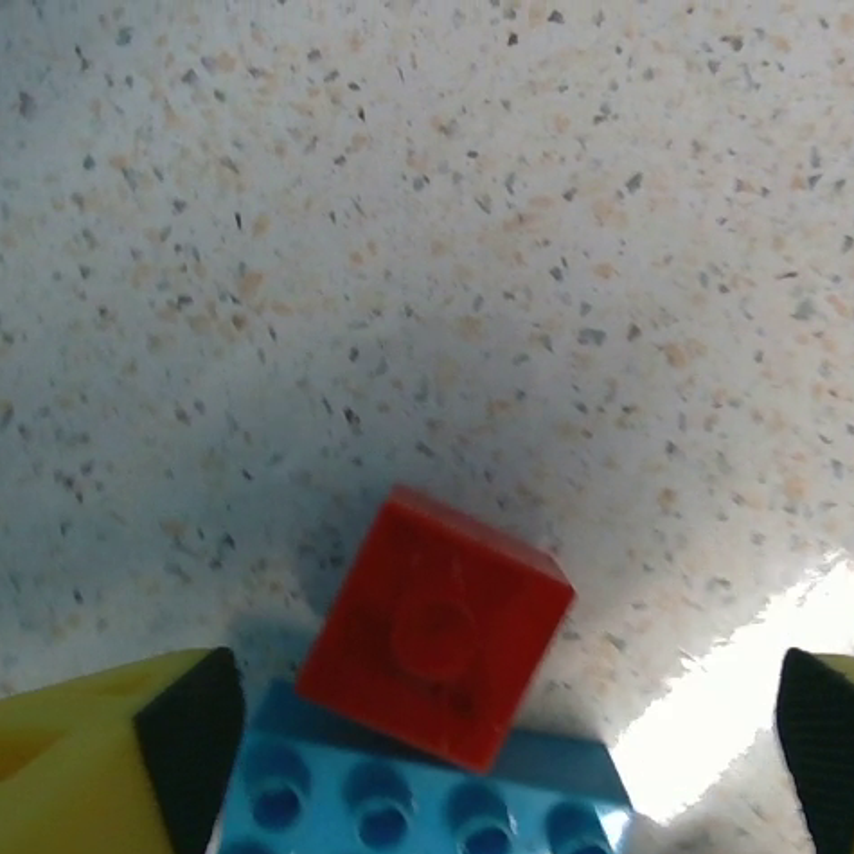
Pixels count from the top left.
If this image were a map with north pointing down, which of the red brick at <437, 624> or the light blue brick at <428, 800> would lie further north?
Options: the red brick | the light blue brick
the light blue brick

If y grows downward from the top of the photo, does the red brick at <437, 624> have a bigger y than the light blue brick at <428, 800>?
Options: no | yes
no

